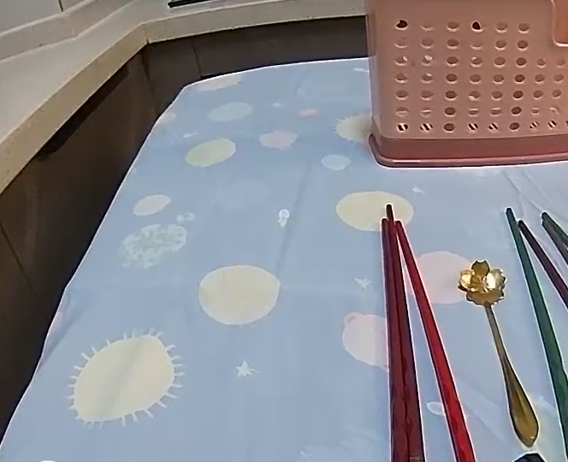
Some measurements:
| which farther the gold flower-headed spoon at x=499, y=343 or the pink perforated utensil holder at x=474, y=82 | pink perforated utensil holder |
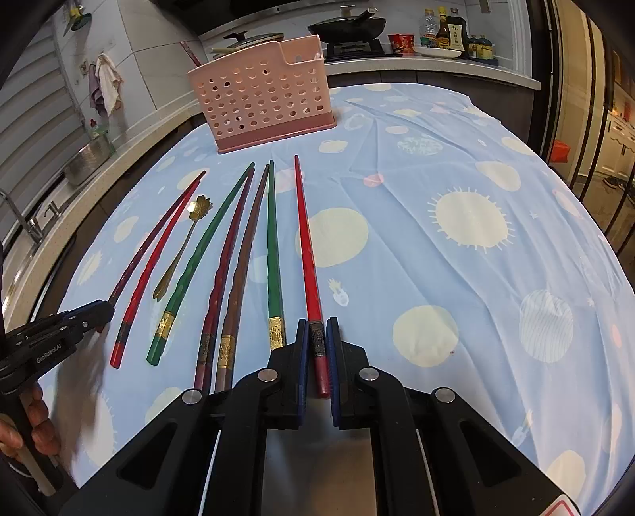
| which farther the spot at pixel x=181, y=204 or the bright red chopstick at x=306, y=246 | spot at pixel x=181, y=204 |
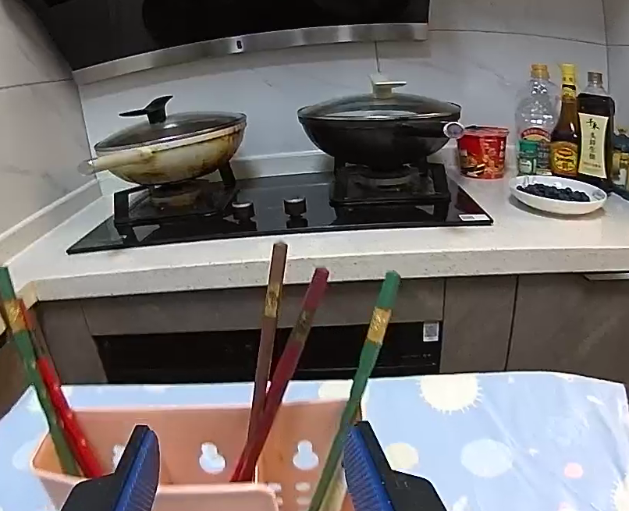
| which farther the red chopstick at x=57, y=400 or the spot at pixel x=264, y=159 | spot at pixel x=264, y=159 |
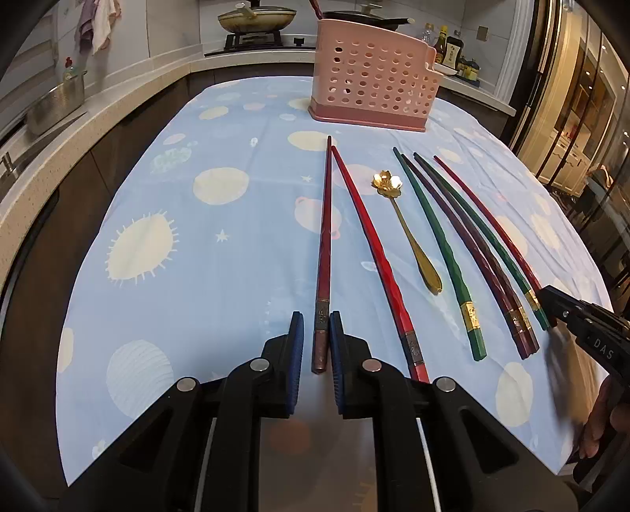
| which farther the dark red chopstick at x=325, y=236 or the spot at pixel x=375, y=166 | spot at pixel x=375, y=166 |
